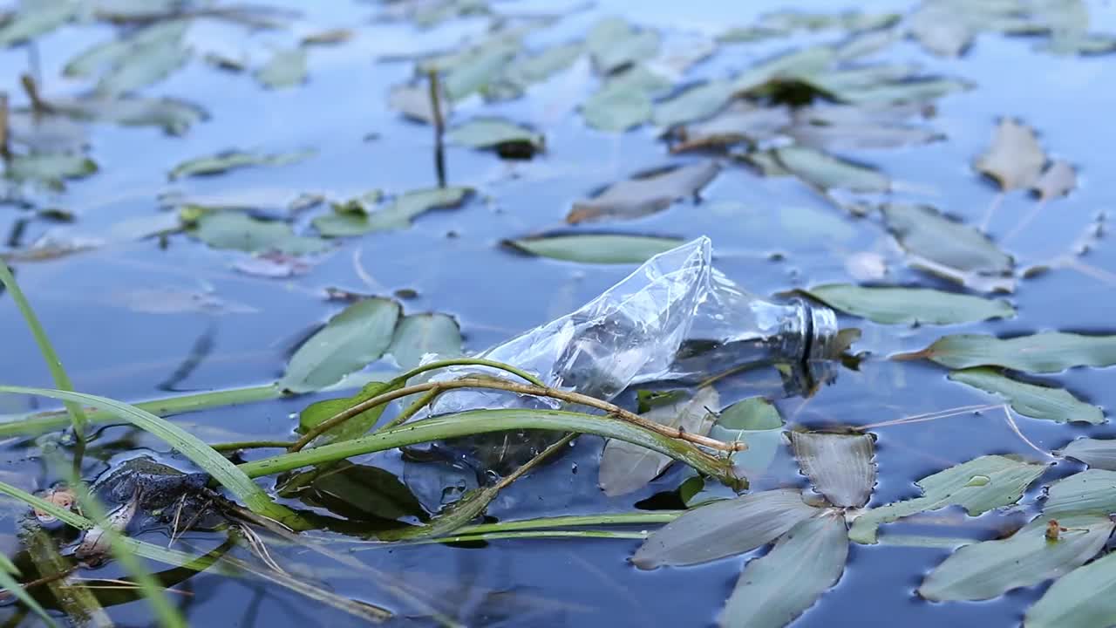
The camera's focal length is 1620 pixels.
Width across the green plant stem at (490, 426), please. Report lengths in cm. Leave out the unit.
0.8
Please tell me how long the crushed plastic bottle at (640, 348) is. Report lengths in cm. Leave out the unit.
22.4
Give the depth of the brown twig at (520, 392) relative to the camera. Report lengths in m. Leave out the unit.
0.714
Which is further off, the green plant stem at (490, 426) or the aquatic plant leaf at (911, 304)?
aquatic plant leaf
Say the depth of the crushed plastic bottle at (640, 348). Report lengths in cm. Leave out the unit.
79.7
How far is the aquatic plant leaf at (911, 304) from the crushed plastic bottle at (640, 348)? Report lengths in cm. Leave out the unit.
16.2
